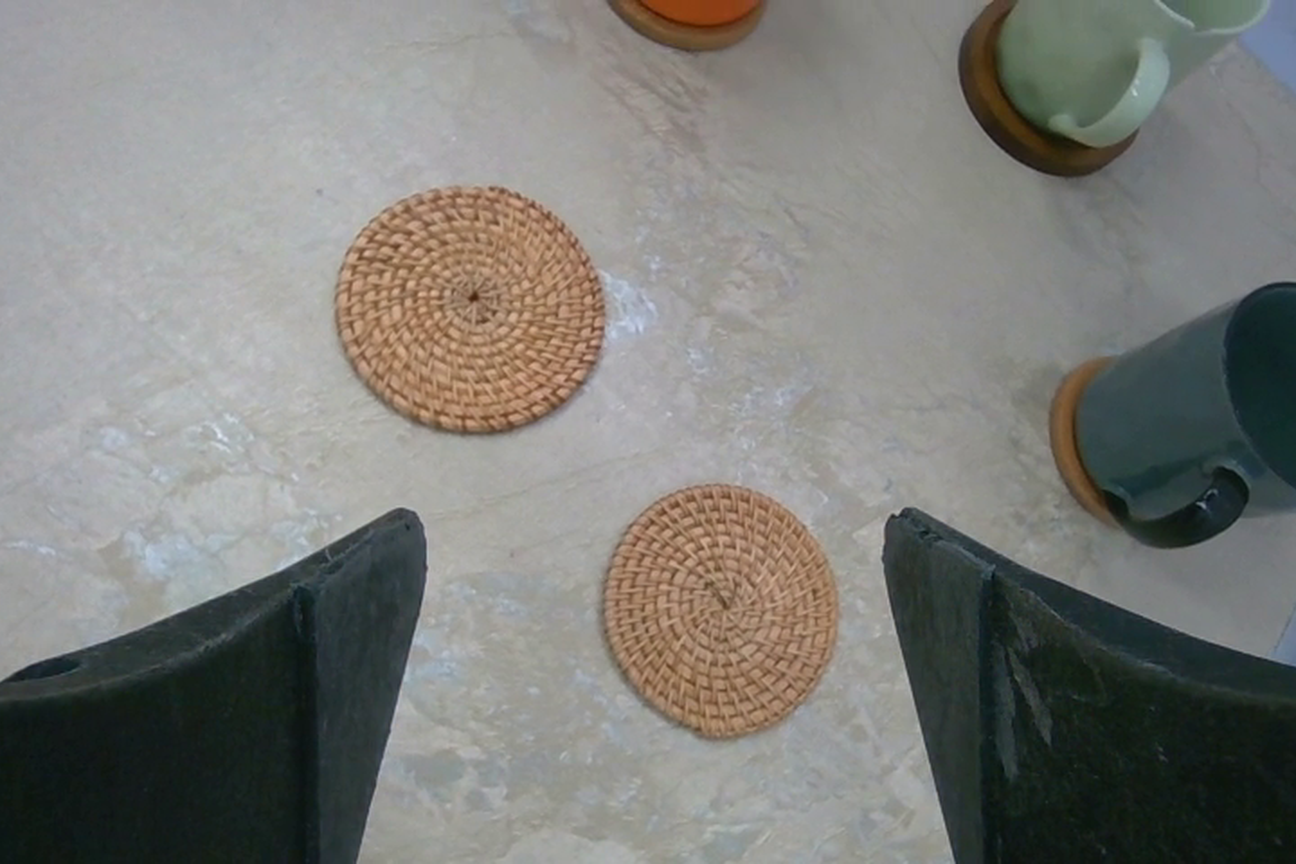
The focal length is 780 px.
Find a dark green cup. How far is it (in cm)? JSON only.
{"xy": [1260, 368], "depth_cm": 35.0}
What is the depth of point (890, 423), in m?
0.36
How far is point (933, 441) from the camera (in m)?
0.36
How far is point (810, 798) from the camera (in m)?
0.31
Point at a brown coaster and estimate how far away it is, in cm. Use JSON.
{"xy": [719, 580], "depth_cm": 31.6}
